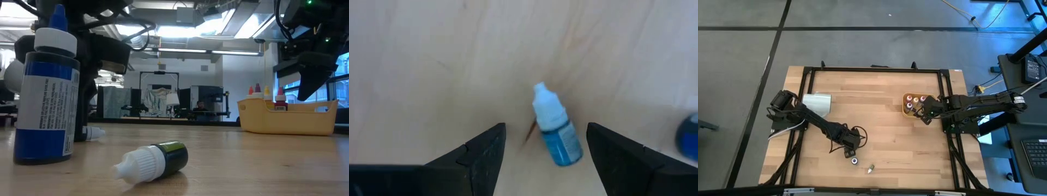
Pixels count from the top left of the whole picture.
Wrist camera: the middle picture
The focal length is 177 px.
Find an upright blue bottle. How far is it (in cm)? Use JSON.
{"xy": [688, 136], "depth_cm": 11.4}
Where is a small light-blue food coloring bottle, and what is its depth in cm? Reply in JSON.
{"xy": [557, 132], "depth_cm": 9.7}
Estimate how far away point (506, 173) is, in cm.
11.2
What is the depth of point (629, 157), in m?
0.06
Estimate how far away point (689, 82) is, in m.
0.12
